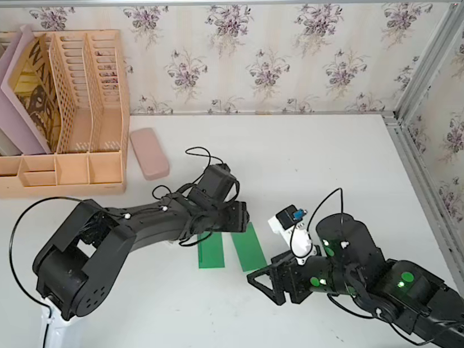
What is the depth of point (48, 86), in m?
1.07
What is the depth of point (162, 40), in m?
1.10
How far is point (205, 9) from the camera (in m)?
1.03
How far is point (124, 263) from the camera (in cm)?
54.7
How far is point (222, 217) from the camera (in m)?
0.84
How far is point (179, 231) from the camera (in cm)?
68.5
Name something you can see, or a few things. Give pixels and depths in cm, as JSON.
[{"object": "yellow black patterned book", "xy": [33, 82], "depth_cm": 100.0}]
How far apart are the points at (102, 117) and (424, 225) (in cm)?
91.1
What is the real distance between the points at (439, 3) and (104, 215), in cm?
97.9
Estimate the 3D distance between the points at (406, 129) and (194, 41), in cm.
71.7
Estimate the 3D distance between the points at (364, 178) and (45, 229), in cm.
84.7
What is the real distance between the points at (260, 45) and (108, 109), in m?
0.48
